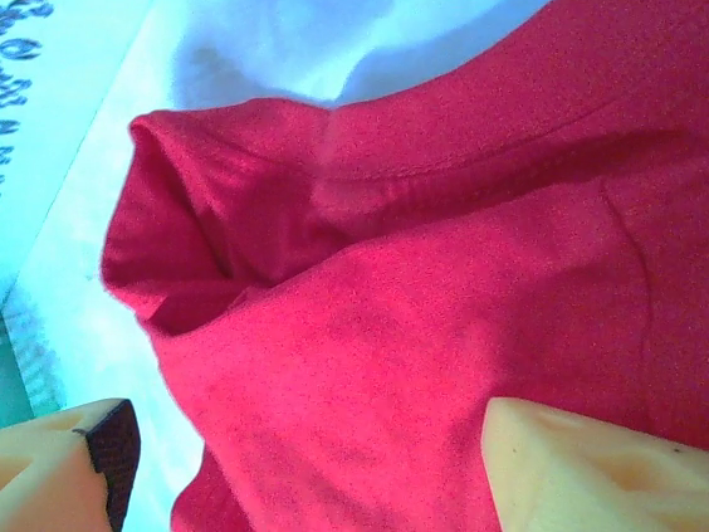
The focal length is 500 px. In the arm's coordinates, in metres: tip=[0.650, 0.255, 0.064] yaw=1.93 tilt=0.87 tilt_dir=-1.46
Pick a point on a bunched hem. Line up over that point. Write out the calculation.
Bunched hem: at (194, 255)
Spot straight below the gripper: (397, 374)
Gap right in the picture ≈ -0.076 m
Gap up in the picture ≈ 0.011 m
Picture right, in the arm's axes = (cos(yaw), sin(yaw)) = (cos(1.93), sin(1.93)) = (-0.352, 0.936)
Picture up, in the arm's axes = (-sin(yaw), cos(yaw)) = (-0.936, -0.352)
Move = gap right × picture right + gap up × picture up = -0.076 × (-0.352, 0.936) + 0.011 × (-0.936, -0.352) = (0.016, -0.075) m
Target = tip + move = (0.650, 0.255) + (0.016, -0.075) = (0.666, 0.180) m
Length of the move = √(0.016² + (-0.075)²) = 0.077 m
Already lined up (within 0.02 m)? 0.077 ≥ 0.02, so no
